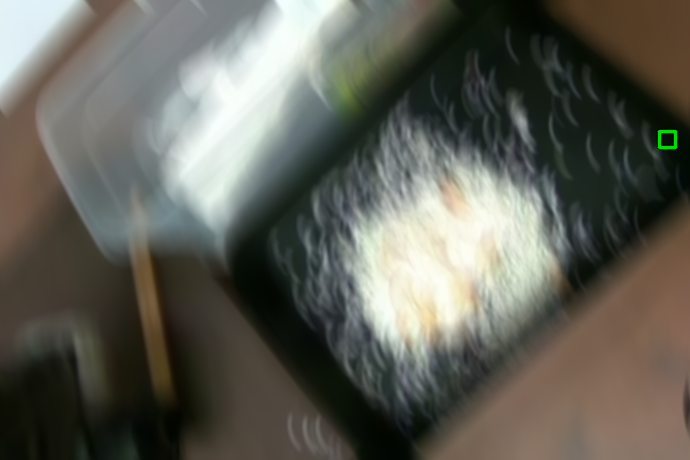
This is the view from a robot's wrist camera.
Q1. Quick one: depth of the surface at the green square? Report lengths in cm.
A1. 37.1 cm or so.

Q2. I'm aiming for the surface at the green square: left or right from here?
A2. My answer: right.

